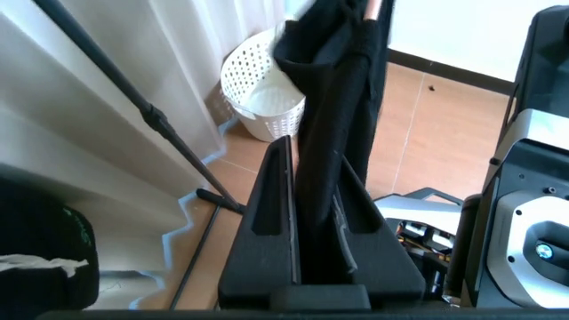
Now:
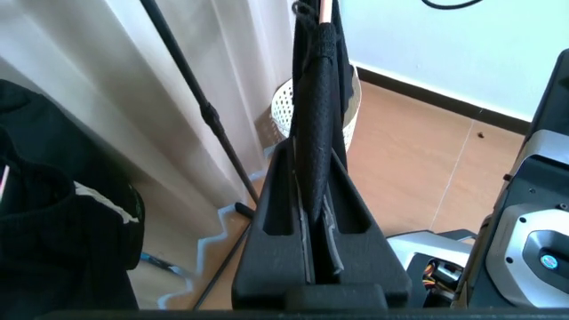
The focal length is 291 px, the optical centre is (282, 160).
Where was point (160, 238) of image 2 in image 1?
[119, 247]
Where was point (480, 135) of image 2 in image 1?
[431, 88]
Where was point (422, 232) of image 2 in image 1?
[391, 196]
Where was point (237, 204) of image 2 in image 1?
[199, 191]
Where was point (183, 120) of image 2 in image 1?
[120, 117]
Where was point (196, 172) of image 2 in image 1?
[147, 169]
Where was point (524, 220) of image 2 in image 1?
[520, 213]
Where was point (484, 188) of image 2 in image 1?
[439, 141]
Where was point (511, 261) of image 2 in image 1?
[513, 260]
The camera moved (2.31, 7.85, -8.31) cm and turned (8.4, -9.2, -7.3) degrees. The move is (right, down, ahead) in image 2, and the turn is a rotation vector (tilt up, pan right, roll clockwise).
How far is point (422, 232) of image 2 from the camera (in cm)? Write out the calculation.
Same point in image 1: (391, 196)
Lens distortion: small
With the camera's turn undone = (391, 196) rotated by (-8.4, 9.2, 7.3) degrees = (444, 264)
Disparity in y = 264 − 232 = 32 px
Pixels from centre = 264 − 160 = 104 px
Depth = (focal length × move down − pixels from centre × move ahead) ÷ disparity = (291 × 7.85 − 104 × (-8.31)) ÷ 32 = (2284.35 − (-864.24)) ÷ 32 = 3148.59 ÷ 32 = 98.4 cm
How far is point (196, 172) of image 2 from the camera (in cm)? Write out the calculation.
Same point in image 1: (147, 169)
Lens distortion: small
With the camera's turn undone = (147, 169) rotated by (-8.4, 9.2, 7.3) degrees = (196, 197)
Disparity in y = 197 − 172 = 25 px
Pixels from centre = 197 − 160 = 37 px
Depth = (focal length × move down − pixels from centre × move ahead) ÷ disparity = (291 × 7.85 − 37 × (-8.31)) ÷ 25 = (2284.35 − (-307.47)) ÷ 25 = 2591.82 ÷ 25 = 103.7 cm
